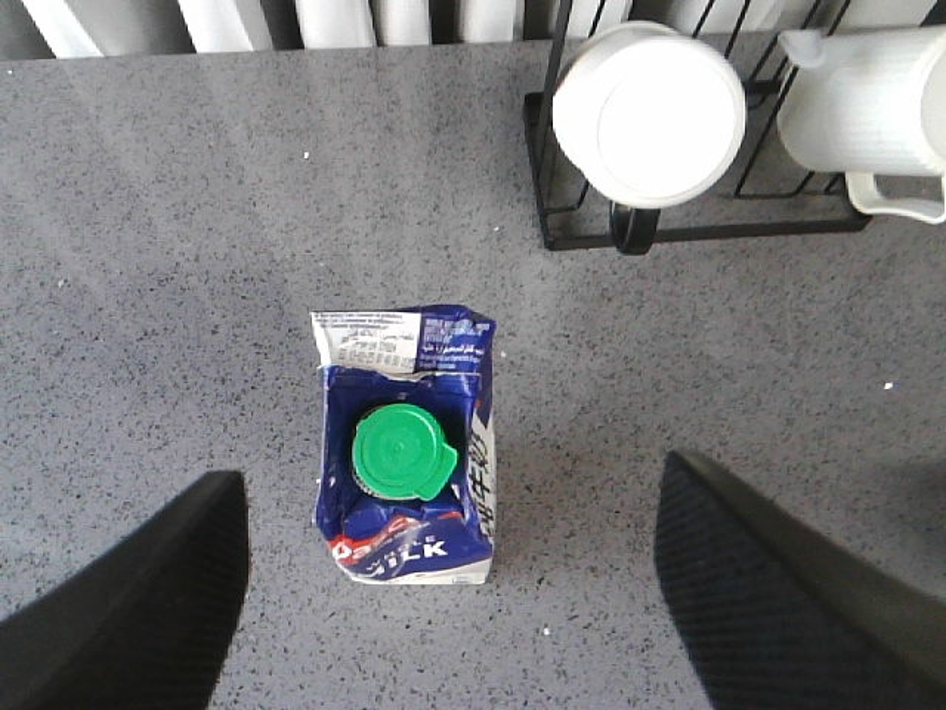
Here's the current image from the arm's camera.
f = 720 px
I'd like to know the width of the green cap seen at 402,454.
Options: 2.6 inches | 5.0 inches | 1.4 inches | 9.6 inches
1.4 inches
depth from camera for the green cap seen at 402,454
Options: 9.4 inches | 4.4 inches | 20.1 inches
9.4 inches
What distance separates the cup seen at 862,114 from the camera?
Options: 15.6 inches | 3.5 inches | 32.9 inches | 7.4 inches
15.6 inches
